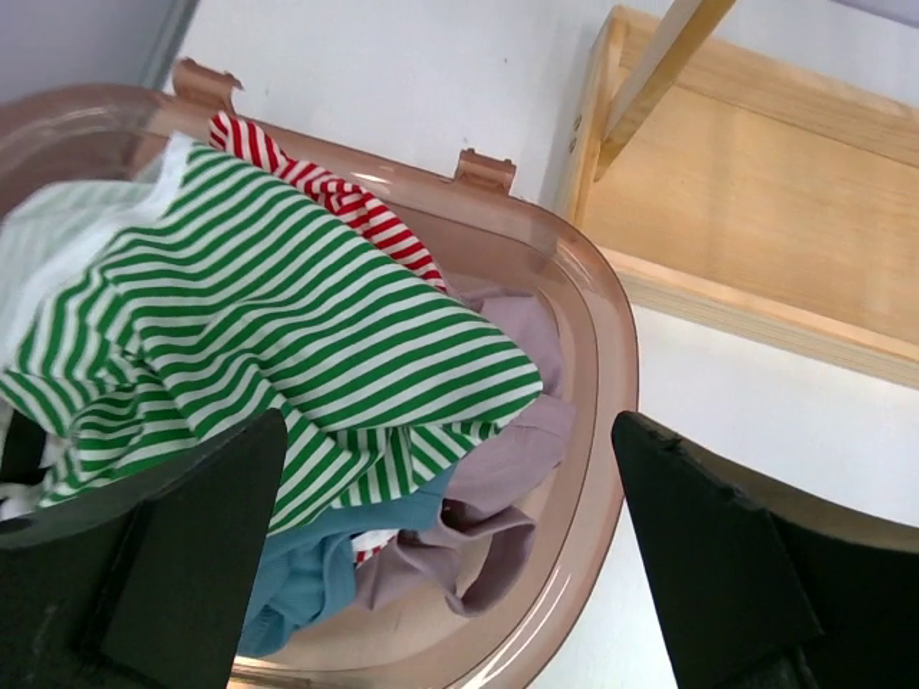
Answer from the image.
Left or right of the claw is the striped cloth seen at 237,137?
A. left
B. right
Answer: A
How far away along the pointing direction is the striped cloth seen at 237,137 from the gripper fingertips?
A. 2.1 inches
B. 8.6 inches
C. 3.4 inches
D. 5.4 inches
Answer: B
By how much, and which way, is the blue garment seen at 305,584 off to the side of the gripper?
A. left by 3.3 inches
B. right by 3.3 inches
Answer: A
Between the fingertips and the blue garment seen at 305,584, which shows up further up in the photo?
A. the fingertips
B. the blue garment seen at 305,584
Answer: A
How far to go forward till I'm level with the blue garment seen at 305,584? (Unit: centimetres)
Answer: 1.6 centimetres
